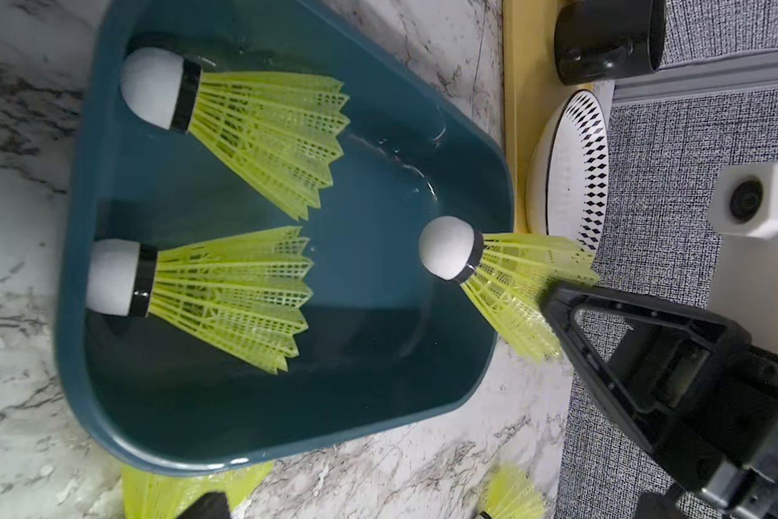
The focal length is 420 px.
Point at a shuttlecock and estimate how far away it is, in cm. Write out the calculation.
Pixel: (269, 121)
Edges: (142, 118), (342, 152)
Apparent size = sqrt((342 - 142)^2 + (152 - 118)^2) = 203 px
Actual size: about 7.6 cm
Distance from the camera = focal length * actual size / apparent size = 420 * 7.6 / 203 = 15.7 cm
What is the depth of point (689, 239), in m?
0.649
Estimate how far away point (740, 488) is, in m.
0.152
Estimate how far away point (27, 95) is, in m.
0.142
